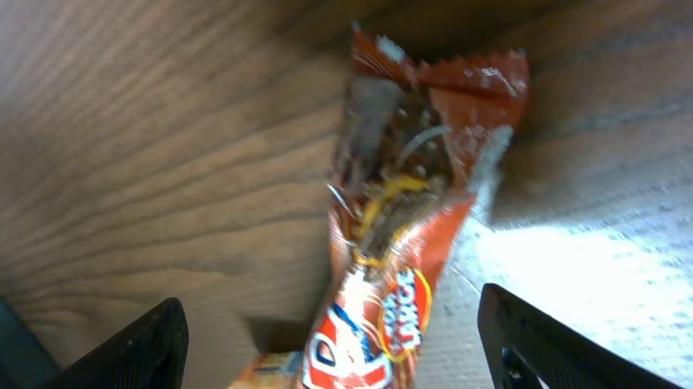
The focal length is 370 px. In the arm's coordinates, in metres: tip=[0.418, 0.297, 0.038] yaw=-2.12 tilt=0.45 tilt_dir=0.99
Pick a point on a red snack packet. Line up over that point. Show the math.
Red snack packet: pixel (432, 114)
Going straight down, the gripper lands at: (333, 308)
Gap right in the picture ≈ 0.017 m
Gap up in the picture ≈ 0.051 m
Picture right, in the arm's axes = (cos(yaw), sin(yaw)) = (cos(-2.12), sin(-2.12)) = (-0.522, -0.853)
Picture up, in the arm's axes = (-sin(yaw), cos(yaw)) = (0.853, -0.522)
Move = gap right * picture right + gap up * picture up = 0.017 * (-0.522, -0.853) + 0.051 * (0.853, -0.522) = (0.035, -0.041) m
Target = tip + move = (0.418, 0.297) + (0.035, -0.041) = (0.453, 0.256) m
Length of the move = sqrt(0.035^2 + (-0.041)^2) = 0.054 m
Lined up before moving (within 0.02 m)? 0.054 >= 0.02, so no
